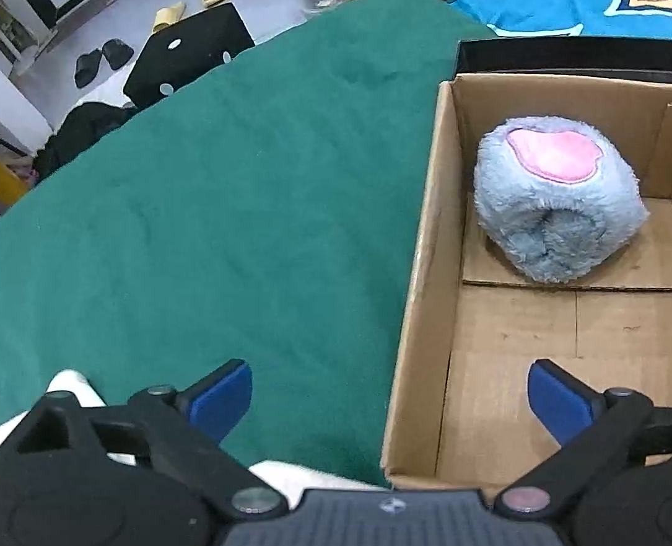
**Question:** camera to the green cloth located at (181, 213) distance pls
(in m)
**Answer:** Along the camera's viewing axis, the green cloth located at (181, 213) is 0.395 m out.

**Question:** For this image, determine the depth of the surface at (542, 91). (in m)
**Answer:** The surface at (542, 91) is at a depth of 0.208 m.

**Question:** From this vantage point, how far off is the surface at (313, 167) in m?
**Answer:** The surface at (313, 167) sits 0.367 m from the camera.

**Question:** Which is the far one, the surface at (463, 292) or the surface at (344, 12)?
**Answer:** As for the surface at (463, 292) and the surface at (344, 12), the farther away is the surface at (344, 12).

